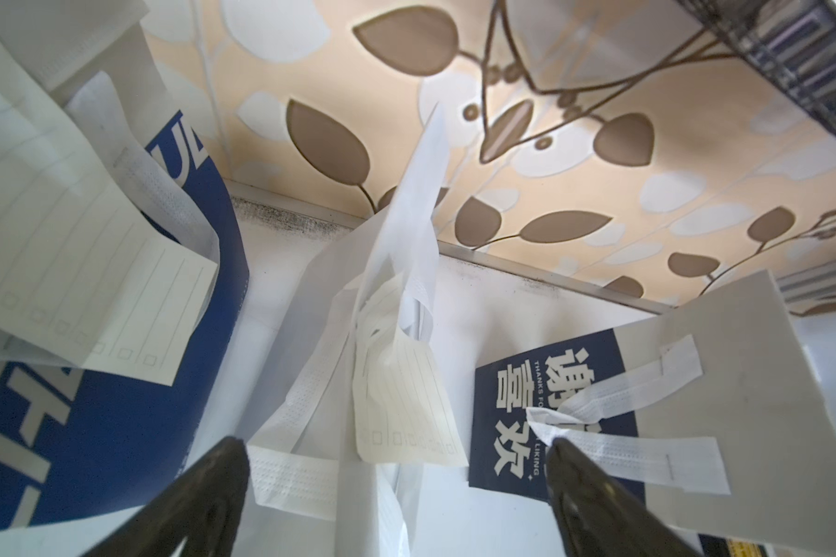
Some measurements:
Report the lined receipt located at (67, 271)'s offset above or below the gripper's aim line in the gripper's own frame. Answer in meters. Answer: Up by 0.035m.
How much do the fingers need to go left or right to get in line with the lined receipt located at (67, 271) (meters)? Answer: Left by 0.128m.
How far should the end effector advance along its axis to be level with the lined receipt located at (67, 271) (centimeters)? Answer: 4.7cm.
